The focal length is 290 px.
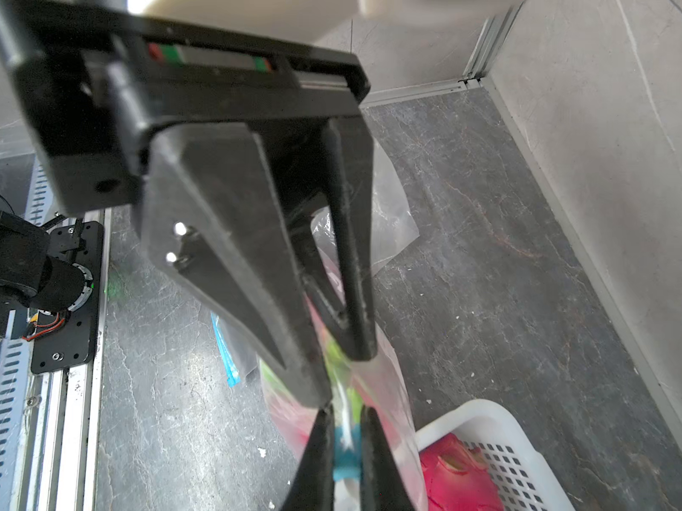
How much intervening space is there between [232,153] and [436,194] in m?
0.446

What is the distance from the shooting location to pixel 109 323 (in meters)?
0.409

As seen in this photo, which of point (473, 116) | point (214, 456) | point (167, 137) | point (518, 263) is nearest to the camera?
point (167, 137)

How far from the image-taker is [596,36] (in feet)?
1.242

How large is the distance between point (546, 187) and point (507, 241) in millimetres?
132

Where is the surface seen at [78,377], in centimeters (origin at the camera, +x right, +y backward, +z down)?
(-33.9, -38.5, 14.9)

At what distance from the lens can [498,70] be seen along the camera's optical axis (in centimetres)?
56.8

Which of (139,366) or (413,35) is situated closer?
(139,366)

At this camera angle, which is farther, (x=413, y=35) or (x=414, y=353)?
(x=413, y=35)

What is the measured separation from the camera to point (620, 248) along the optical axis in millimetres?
396

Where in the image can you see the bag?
(345, 456)

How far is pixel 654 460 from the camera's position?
338 mm

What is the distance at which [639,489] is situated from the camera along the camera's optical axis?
329 mm

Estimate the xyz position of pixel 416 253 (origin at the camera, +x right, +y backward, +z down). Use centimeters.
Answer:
(11.6, -43.7, -0.3)

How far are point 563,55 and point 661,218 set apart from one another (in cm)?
26.8

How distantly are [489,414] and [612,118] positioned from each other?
1.335 ft

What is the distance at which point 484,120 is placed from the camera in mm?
527

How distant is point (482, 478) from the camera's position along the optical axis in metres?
0.261
